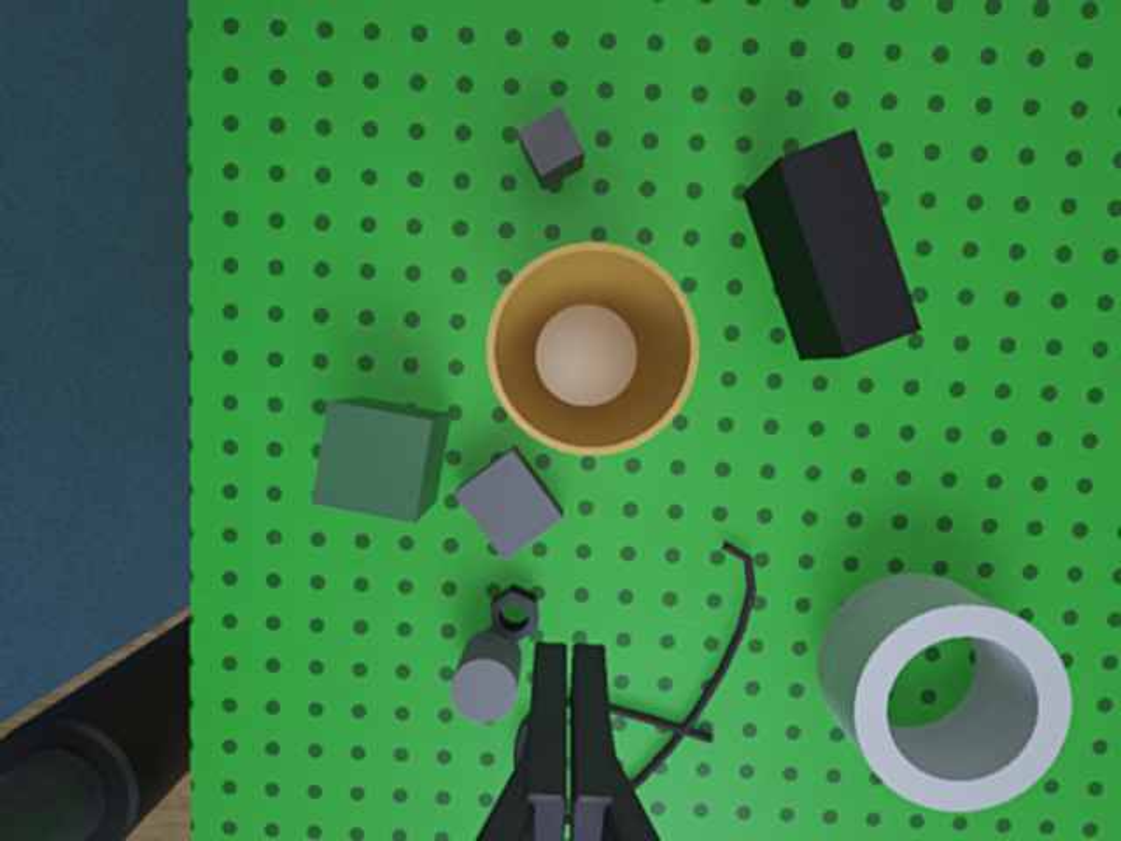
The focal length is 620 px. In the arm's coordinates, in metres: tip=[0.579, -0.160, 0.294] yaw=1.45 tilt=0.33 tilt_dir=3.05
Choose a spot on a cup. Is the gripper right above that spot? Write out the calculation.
Cup: at (592, 349)
Going straight down, the gripper lands at: (567, 494)
Gap right in the picture ~ 0.010 m
Gap up in the picture ~ 0.083 m
Picture right, in the arm's axes = (cos(yaw), sin(yaw)) = (cos(1.45), sin(1.45)) = (0.121, 0.993)
Picture up, in the arm's axes = (-sin(yaw), cos(yaw)) = (-0.993, 0.121)
Move = gap right * picture right + gap up * picture up = 0.010 * (0.121, 0.993) + 0.083 * (-0.993, 0.121) = (-0.081, 0.020) m
New position = tip + move = (0.579, -0.160) + (-0.081, 0.020) = (0.498, -0.140) m
Distance to move = sqrt((-0.081)**2 + 0.020**2) = 0.083 m
Lined up (within 0.02 m)? 0.083 >= 0.02, so no
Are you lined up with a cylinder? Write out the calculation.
Cylinder: at (487, 677)
Going straight down, the gripper lands at: (567, 494)
Gap right in the picture ~ -0.038 m
Gap up in the picture ~ -0.090 m
Picture right, in the arm's axes = (cos(yaw), sin(yaw)) = (cos(1.45), sin(1.45)) = (0.121, 0.993)
Picture up, in the arm's axes = (-sin(yaw), cos(yaw)) = (-0.993, 0.121)
Move = gap right * picture right + gap up * picture up = -0.038 * (0.121, 0.993) + (-0.090) * (-0.993, 0.121) = (0.085, -0.049) m
New position = tip + move = (0.579, -0.160) + (0.085, -0.049) = (0.664, -0.209) m
Distance to move = sqrt(0.085**2 + (-0.049)**2) = 0.098 m
Lined up (within 0.02 m)? 0.098 >= 0.02, so no
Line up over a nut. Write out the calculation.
Nut: at (505, 624)
Going straight down, the gripper lands at: (567, 494)
Gap right in the picture ~ -0.032 m
Gap up in the picture ~ -0.074 m
Picture right, in the arm's axes = (cos(yaw), sin(yaw)) = (cos(1.45), sin(1.45)) = (0.121, 0.993)
Picture up, in the arm's axes = (-sin(yaw), cos(yaw)) = (-0.993, 0.121)
Move = gap right * picture right + gap up * picture up = -0.032 * (0.121, 0.993) + (-0.074) * (-0.993, 0.121) = (0.070, -0.041) m
New position = tip + move = (0.579, -0.160) + (0.070, -0.041) = (0.649, -0.201) m
Distance to move = sqrt(0.070**2 + (-0.041)**2) = 0.081 m
Lined up before moving (within 0.02 m)? 0.081 >= 0.02, so no
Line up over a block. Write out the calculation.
Block: at (510, 503)
Going straight down, the gripper lands at: (567, 494)
Gap right in the picture ~ -0.031 m
Gap up in the picture ~ -0.002 m
Picture right, in the arm's axes = (cos(yaw), sin(yaw)) = (cos(1.45), sin(1.45)) = (0.121, 0.993)
Picture up, in the arm's axes = (-sin(yaw), cos(yaw)) = (-0.993, 0.121)
Move = gap right * picture right + gap up * picture up = -0.031 * (0.121, 0.993) + (-0.002) * (-0.993, 0.121) = (-0.002, -0.031) m
New position = tip + move = (0.579, -0.160) + (-0.002, -0.031) = (0.577, -0.191) m
Distance to move = sqrt((-0.002)**2 + (-0.031)**2) = 0.031 m
Lined up before moving (within 0.02 m)? 0.031 >= 0.02, so no
